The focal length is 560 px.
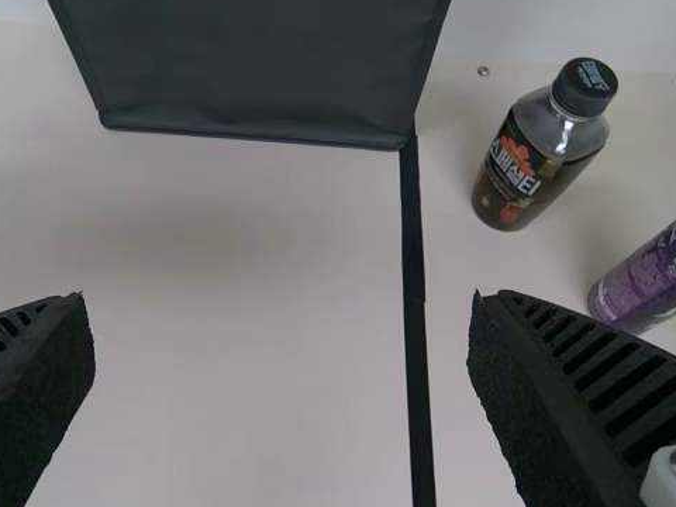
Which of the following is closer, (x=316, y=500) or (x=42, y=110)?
(x=316, y=500)

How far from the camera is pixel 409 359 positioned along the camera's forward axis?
0.452 m

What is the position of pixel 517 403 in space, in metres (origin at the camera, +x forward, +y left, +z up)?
(0.090, -0.029, -0.024)

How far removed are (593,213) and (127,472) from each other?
47.0 centimetres

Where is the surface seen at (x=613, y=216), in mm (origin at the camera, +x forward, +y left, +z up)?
(541, -266, 36)

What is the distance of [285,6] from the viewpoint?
407 millimetres

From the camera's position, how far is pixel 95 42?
17.20 inches

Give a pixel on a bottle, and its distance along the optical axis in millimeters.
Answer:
(542, 147), 417 millimeters

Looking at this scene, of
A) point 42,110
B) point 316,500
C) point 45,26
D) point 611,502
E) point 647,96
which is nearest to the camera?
point 611,502

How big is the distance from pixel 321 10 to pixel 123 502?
0.383 meters

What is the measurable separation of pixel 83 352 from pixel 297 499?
1.081 ft

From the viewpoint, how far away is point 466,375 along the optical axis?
45.1 centimetres

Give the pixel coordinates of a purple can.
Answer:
(672,268)

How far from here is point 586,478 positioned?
6.8 centimetres

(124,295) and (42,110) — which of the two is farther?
(42,110)

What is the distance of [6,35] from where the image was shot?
0.566 meters

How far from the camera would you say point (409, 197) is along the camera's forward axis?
1.722ft

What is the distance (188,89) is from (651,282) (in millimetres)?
406

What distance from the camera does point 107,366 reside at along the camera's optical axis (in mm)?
423
